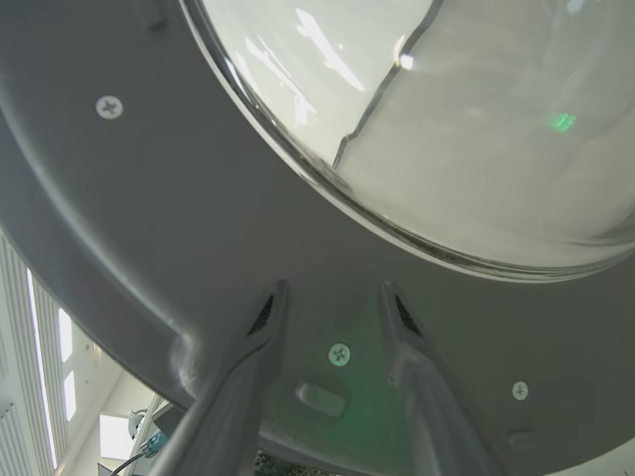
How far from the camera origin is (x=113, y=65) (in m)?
0.087

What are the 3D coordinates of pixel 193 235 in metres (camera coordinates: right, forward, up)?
(-0.033, 0.087, 0.001)

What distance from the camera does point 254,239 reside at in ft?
0.299

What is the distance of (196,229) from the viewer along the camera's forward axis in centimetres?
8.7

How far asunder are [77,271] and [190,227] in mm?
29

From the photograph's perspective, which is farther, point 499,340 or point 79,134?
point 499,340

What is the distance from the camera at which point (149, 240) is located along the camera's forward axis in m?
0.087

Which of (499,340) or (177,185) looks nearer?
(177,185)

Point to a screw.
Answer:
(339,355)

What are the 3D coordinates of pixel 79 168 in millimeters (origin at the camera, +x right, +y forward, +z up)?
(-62, 84, 18)

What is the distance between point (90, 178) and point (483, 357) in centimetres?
12.9

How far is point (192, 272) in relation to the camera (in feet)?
0.286

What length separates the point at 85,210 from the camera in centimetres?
8.4

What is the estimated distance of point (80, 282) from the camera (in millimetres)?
81

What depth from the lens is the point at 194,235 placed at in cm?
8.7
